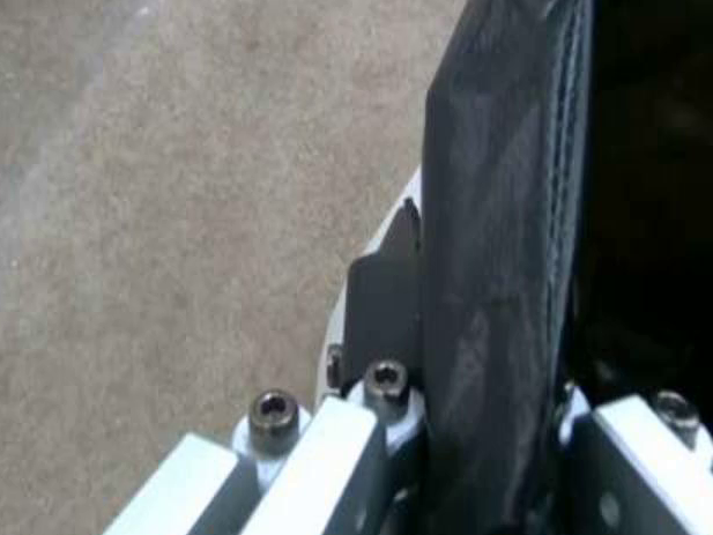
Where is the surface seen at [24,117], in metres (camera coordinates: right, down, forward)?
(-0.307, -0.105, 0.526)

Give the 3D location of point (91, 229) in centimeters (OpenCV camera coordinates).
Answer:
(-21.6, -2.4, 46.6)

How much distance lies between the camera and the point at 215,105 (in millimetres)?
555

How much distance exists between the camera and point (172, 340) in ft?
1.38

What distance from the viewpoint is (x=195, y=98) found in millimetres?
557

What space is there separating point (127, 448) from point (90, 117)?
27.0 cm

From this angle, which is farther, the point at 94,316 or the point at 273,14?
the point at 273,14

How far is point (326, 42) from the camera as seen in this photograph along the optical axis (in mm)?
624

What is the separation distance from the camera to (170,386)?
0.40 m

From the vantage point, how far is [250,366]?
0.41 metres

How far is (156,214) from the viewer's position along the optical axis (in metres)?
0.48

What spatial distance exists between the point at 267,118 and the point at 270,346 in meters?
0.20

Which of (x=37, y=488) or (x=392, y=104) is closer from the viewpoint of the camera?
(x=37, y=488)

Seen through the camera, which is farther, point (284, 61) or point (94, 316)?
point (284, 61)

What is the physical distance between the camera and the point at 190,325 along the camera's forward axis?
42.7 centimetres

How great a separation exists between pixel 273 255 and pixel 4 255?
8.20 inches

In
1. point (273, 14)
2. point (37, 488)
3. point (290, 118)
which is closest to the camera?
point (37, 488)

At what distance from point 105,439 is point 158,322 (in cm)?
7.4

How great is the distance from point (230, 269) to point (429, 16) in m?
0.36

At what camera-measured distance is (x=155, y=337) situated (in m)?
0.42

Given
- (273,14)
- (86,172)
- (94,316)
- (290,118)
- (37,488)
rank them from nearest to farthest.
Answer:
(37,488)
(94,316)
(86,172)
(290,118)
(273,14)

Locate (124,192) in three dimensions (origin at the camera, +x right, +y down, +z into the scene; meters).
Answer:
(-0.200, -0.049, 0.489)

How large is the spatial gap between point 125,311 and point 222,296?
0.07 m
